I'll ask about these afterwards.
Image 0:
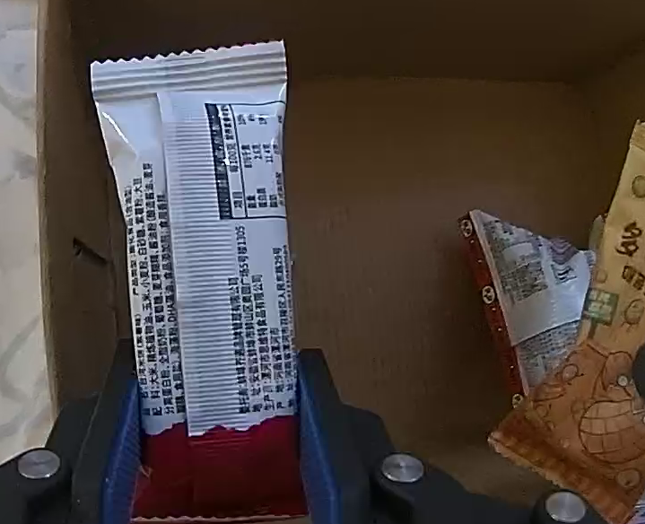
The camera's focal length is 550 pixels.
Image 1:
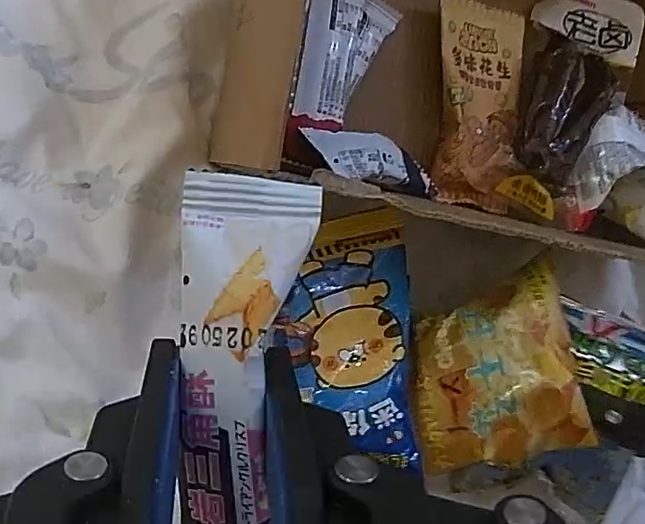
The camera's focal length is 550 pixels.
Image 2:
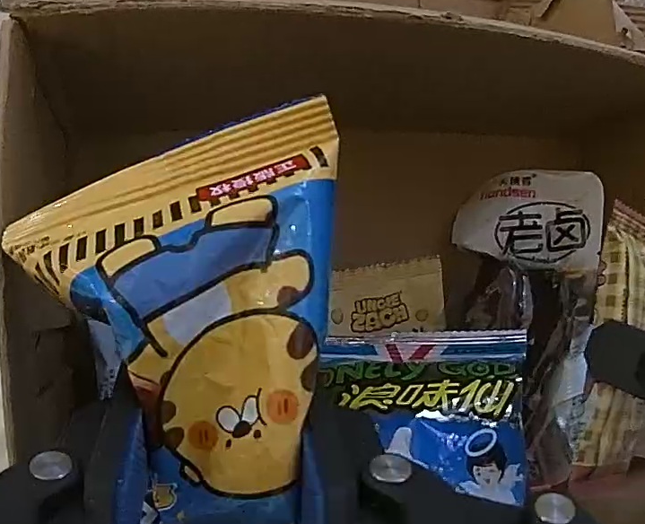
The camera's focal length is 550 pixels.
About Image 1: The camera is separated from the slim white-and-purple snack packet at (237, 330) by 109 mm.
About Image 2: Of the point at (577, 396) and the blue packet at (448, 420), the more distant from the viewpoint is the point at (577, 396).
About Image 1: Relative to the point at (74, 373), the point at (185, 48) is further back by 49 mm.
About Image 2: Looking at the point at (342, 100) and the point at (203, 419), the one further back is the point at (342, 100).
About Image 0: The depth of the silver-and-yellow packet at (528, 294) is 217 mm.
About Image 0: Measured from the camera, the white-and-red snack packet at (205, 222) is 106 mm away.
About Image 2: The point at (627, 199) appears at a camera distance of 261 mm.
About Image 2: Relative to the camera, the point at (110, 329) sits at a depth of 91 mm.
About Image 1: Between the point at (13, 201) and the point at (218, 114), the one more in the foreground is the point at (13, 201).
